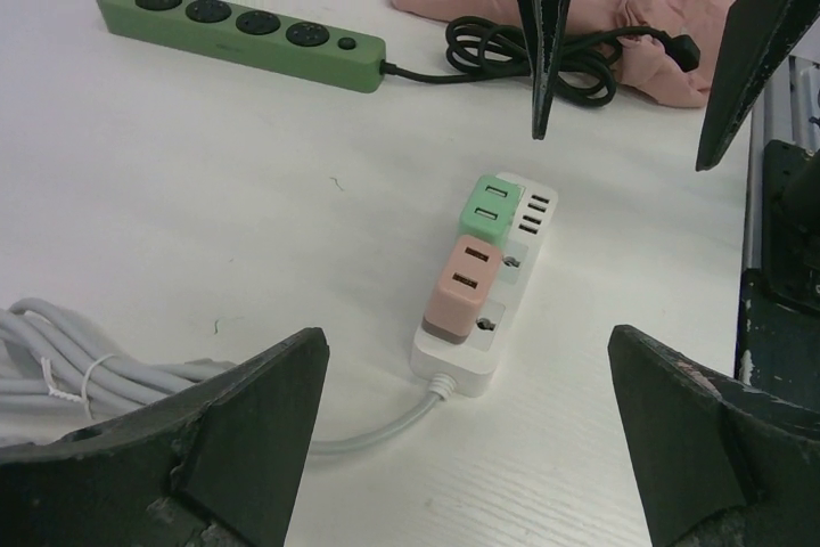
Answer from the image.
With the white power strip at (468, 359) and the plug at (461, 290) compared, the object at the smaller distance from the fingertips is the plug.
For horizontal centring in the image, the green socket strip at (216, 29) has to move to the right.
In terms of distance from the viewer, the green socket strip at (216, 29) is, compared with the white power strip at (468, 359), farther.
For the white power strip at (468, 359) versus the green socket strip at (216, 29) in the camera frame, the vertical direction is down.
